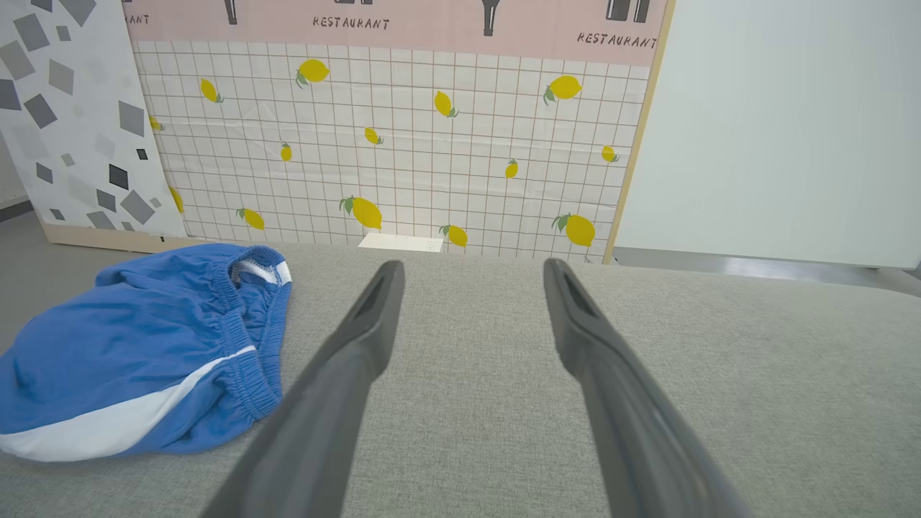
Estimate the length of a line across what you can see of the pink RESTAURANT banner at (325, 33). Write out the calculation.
Physical size ≈ 124.9 cm
Endpoints: (130, 33), (658, 33)
Apparent size = 658 - 130 = 528 px
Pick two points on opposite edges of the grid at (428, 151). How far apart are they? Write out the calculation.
Physical size ≈ 125.4 cm
Endpoints: (156, 135), (626, 163)
Apparent size = sqrt((626 - 156)^2 + (163 - 135)^2) = 471 px
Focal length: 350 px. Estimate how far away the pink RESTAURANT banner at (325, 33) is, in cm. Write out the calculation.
Distance from the camera = focal length * physical size / apparent size = 350 * 124.9 / 528 = 82.8 cm
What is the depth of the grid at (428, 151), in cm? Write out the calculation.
Distance from the camera = focal length * physical size / apparent size = 350 * 125.4 / 471 = 93.2 cm
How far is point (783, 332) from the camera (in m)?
0.34
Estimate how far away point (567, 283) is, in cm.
9.5
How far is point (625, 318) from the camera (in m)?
0.35
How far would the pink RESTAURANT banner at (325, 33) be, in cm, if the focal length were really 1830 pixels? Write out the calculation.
Distance from the camera = focal length * physical size / apparent size = 1830 * 124.9 / 528 = 432.9 cm
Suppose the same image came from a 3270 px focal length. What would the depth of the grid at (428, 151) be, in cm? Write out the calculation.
Distance from the camera = focal length * physical size / apparent size = 3270 * 125.4 / 471 = 870.6 cm
